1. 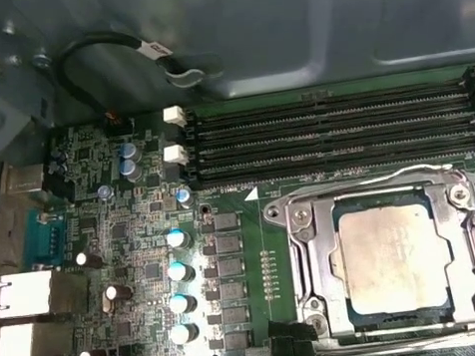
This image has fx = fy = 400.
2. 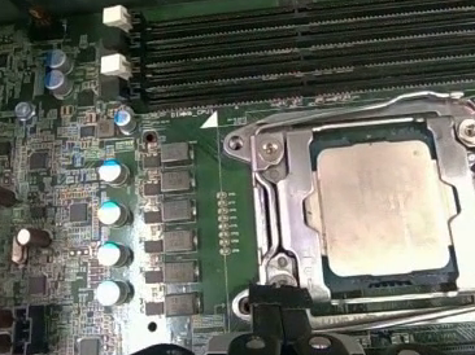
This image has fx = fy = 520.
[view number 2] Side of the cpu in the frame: right.
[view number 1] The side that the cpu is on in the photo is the right.
